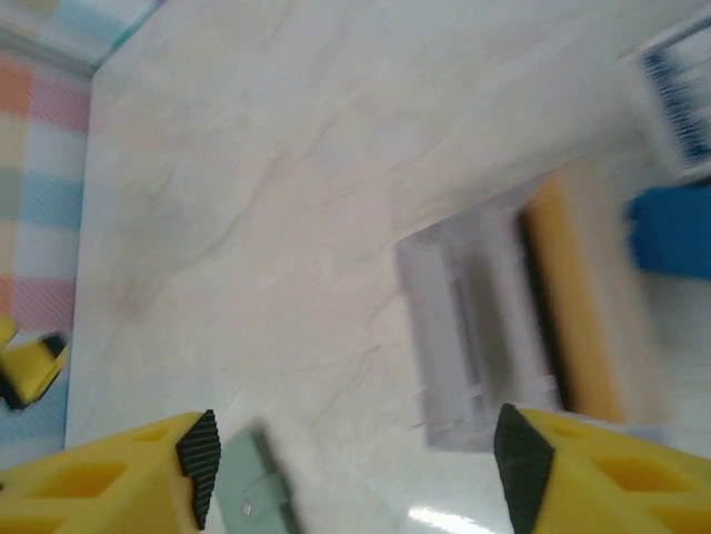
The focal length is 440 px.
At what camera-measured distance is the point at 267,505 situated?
1.083 ft

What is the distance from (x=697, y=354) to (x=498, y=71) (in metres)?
0.17

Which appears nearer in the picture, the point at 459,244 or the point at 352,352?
the point at 459,244

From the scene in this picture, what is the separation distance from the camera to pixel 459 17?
26.6cm

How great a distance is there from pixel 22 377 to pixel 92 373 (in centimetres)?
24.3

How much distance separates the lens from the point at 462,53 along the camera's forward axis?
10.32 inches

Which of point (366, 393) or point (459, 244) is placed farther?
point (366, 393)

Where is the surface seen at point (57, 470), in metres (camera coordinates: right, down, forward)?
(-0.045, 0.031, 0.067)

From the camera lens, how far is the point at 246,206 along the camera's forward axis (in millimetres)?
404

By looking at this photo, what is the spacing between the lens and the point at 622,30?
20.5 cm

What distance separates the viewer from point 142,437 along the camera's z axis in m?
0.08

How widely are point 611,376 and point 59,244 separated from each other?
85.1cm

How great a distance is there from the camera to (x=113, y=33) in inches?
26.96

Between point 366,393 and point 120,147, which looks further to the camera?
point 120,147

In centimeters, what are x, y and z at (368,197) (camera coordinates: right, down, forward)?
(1.3, -4.9, 30.4)

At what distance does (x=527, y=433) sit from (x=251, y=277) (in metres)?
0.33

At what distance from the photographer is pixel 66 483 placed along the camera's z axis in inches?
2.66
